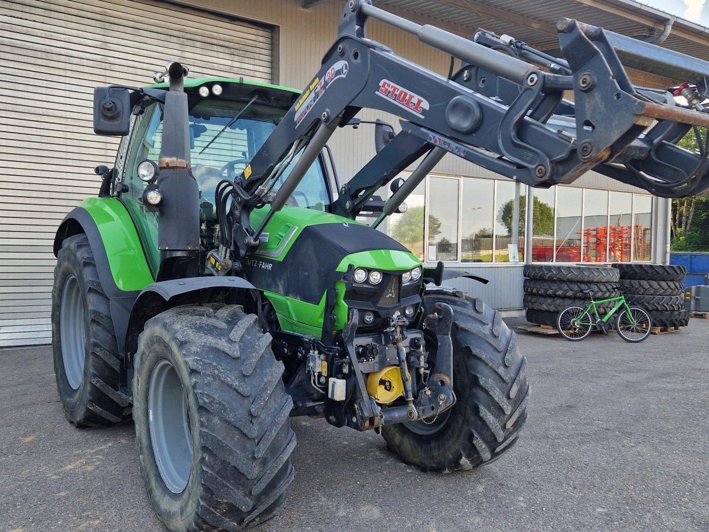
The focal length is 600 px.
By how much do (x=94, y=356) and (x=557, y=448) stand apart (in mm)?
3303

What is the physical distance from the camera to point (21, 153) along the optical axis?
7.59 m

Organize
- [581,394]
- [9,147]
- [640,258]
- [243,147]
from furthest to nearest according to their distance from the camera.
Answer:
[640,258] > [9,147] > [581,394] > [243,147]

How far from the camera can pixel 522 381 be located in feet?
11.6

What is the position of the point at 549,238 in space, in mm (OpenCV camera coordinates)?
(4231, -589, 13397)

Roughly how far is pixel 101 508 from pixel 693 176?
330 cm

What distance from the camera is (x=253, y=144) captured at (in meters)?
4.24

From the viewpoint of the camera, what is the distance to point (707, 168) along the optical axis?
107 inches

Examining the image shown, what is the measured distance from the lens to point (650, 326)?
9990 mm

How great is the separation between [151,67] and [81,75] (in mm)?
969

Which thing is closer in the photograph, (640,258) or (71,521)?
(71,521)

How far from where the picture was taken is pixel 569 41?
7.78 ft

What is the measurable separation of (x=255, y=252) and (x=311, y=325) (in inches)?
27.7

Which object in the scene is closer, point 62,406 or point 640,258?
point 62,406

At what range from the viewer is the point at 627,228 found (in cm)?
1538

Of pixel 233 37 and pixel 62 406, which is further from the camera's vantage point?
pixel 233 37

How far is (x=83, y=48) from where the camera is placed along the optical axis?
7.95 m

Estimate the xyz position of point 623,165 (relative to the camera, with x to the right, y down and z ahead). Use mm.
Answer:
(1244, -468, 2877)

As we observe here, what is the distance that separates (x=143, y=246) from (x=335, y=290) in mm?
1722

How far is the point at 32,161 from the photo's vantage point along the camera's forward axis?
7.67 m

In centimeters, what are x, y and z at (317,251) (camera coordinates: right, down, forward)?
(-20, -8, 331)

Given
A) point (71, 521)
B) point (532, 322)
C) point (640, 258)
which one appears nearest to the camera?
point (71, 521)

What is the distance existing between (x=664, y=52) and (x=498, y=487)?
246 cm
